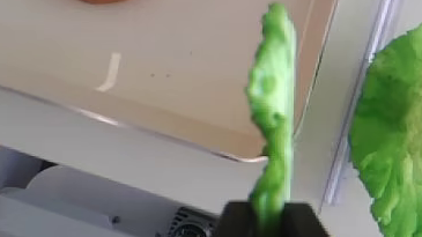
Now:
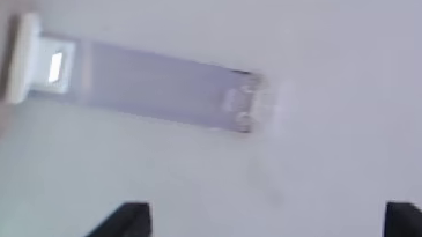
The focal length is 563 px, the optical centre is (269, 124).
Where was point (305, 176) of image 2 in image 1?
out of view
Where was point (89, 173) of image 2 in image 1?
out of view
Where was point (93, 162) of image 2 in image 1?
out of view
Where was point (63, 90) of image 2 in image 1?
out of view
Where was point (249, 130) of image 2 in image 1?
out of view
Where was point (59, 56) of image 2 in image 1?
out of view
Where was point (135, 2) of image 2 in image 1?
out of view
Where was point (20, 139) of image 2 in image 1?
out of view
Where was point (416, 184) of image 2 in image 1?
out of view
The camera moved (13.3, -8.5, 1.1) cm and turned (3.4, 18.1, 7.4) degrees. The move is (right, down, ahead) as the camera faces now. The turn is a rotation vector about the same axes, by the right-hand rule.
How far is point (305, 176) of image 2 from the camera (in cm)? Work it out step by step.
Match in image 1: out of view, so can't triangulate
Depth ≈ 33.1 cm
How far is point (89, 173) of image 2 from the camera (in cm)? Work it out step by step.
Match in image 1: out of view, so can't triangulate
Depth ≈ 30.7 cm
